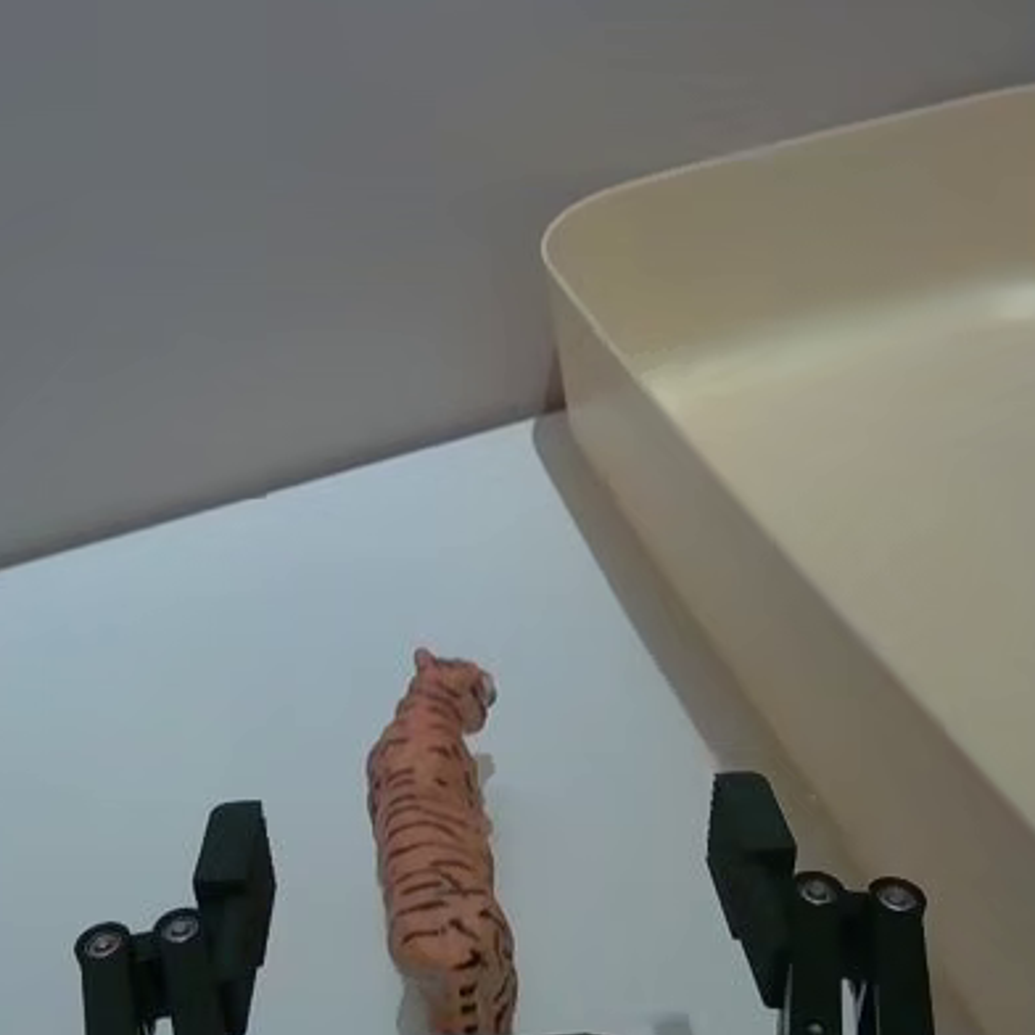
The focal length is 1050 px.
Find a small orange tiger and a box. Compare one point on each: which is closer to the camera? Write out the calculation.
Small orange tiger: pixel (439, 862), depth: about 21.1 cm
Box: pixel (777, 165), depth: about 37.2 cm
Depths: 21.1 < 37.2
Closer: small orange tiger
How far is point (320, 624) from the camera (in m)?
0.338
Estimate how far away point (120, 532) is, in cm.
39.3
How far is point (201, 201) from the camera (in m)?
0.331
